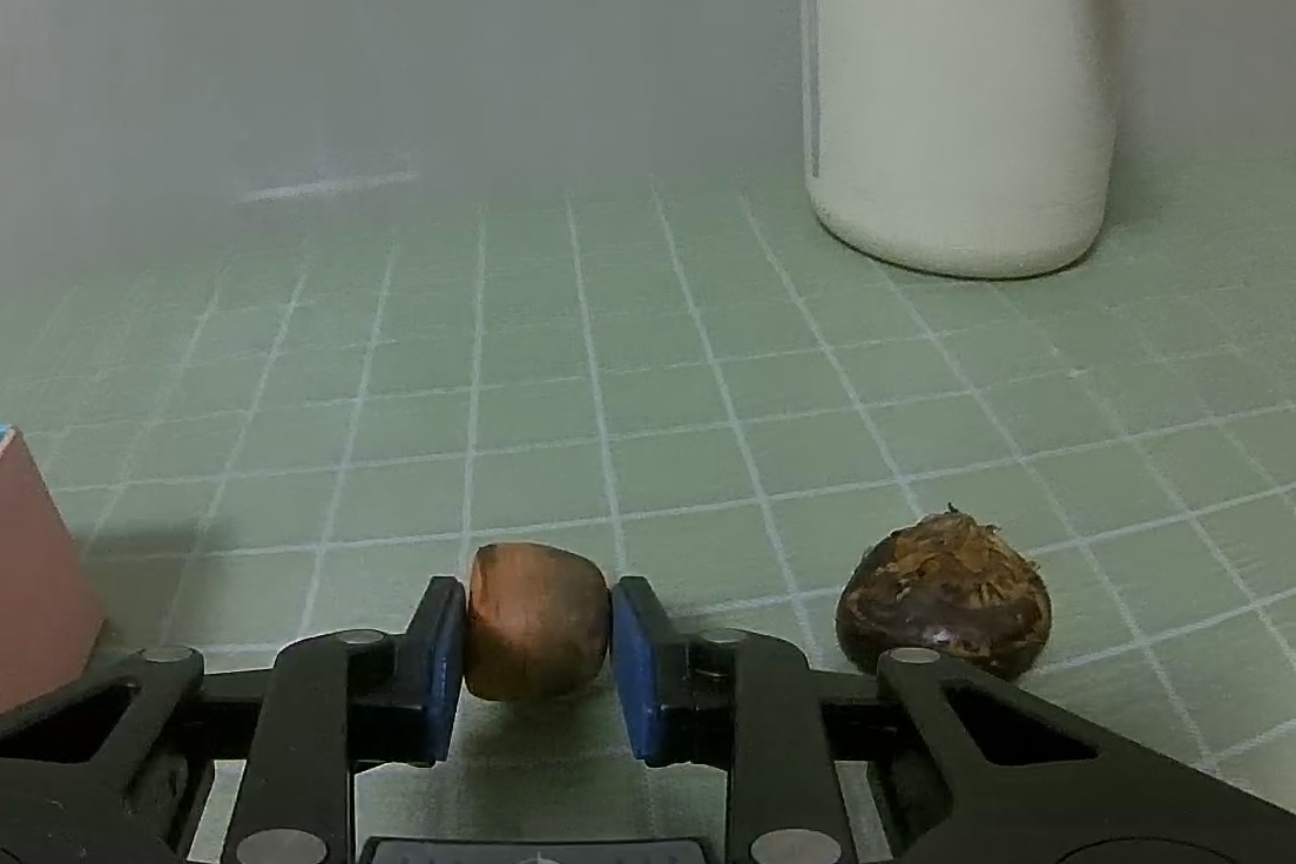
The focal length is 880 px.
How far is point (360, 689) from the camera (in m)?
0.10
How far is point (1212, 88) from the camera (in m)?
0.36
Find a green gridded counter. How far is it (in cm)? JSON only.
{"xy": [893, 423], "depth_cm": 23.0}
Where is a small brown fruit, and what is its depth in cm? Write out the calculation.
Pixel: (538, 622)
Edge pixels: (535, 704), (540, 544)
Size in the image = sqrt((540 - 535)**2 + (704 - 544)**2) = 160 px
Real size ~ 2.8 cm
Depth = focal length * real size / size in the image = 880 * 2.8 / 160 = 15.4 cm
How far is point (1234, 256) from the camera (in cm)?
28.8
